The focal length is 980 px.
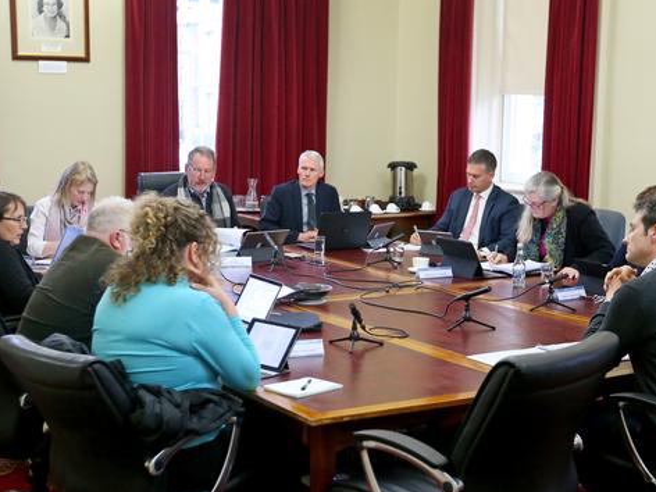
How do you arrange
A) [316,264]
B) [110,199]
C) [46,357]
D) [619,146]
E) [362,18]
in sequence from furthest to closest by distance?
1. [362,18]
2. [619,146]
3. [316,264]
4. [110,199]
5. [46,357]

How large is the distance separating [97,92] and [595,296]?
4.29 m

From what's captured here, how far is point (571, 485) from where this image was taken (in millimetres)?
2509

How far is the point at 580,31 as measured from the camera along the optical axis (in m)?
6.41

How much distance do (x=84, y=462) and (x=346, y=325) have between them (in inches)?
51.9

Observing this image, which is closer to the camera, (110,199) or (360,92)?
(110,199)

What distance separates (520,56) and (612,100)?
1052 mm

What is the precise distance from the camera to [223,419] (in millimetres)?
2592

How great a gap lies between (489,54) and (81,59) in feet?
9.99

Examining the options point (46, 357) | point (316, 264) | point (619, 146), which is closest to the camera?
point (46, 357)

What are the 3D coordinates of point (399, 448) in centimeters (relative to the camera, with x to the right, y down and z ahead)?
(17, 48, 235)

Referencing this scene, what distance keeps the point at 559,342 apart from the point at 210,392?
1310 millimetres

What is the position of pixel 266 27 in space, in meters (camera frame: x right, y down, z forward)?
(-0.48, -1.70, 7.62)

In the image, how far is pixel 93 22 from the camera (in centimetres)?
704

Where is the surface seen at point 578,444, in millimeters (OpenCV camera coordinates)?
(696, 550, 2717)

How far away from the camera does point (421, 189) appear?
822cm

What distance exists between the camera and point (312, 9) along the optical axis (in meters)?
7.80

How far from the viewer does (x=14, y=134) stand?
6.92 m

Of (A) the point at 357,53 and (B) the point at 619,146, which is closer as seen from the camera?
(B) the point at 619,146

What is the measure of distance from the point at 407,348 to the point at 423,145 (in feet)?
16.8

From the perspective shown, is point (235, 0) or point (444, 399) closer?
point (444, 399)

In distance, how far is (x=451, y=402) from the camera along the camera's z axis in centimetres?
265

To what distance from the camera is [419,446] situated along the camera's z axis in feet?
7.68
